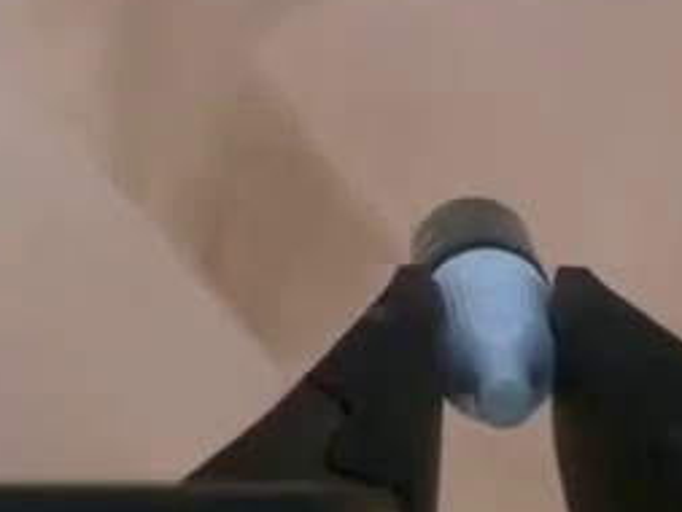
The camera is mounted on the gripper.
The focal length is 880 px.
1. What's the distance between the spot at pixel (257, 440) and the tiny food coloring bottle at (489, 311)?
About 4.1 centimetres.
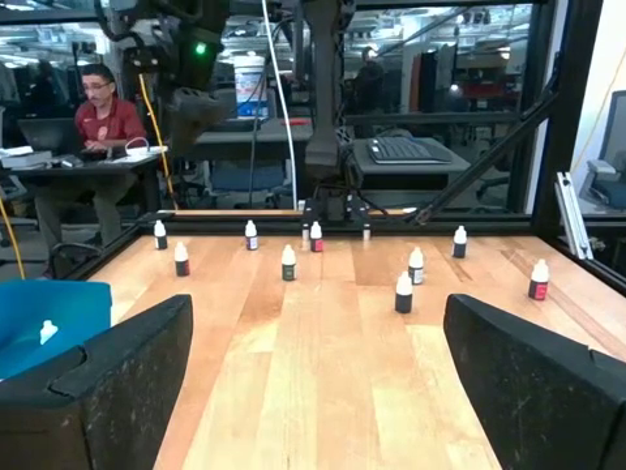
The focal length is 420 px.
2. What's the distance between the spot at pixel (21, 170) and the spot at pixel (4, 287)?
About 164.4 centimetres.
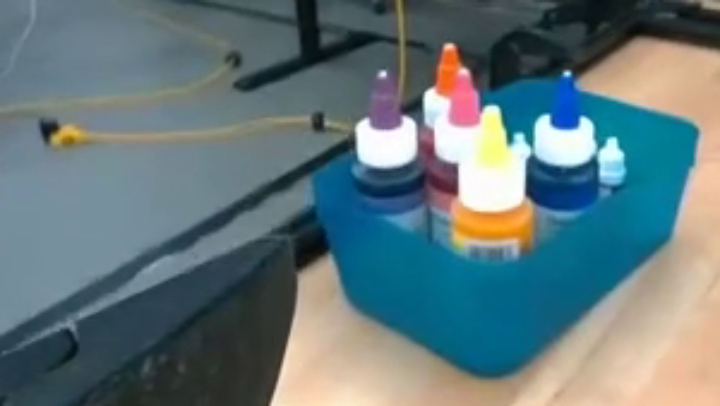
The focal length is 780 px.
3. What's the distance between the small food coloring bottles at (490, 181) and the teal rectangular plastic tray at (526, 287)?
About 4.9 centimetres.
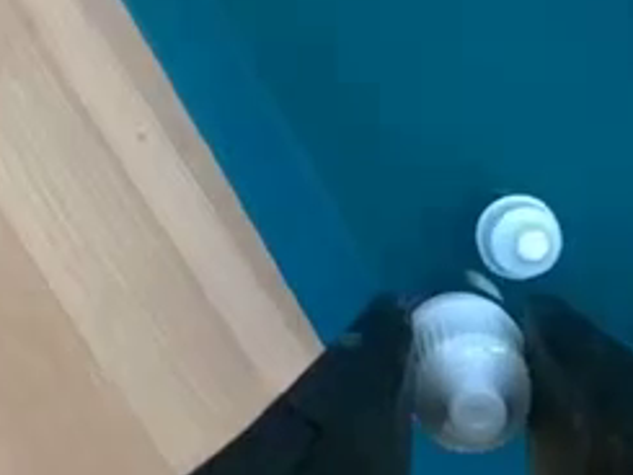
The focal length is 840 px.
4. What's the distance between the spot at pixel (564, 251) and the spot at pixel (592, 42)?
About 5.2 centimetres.
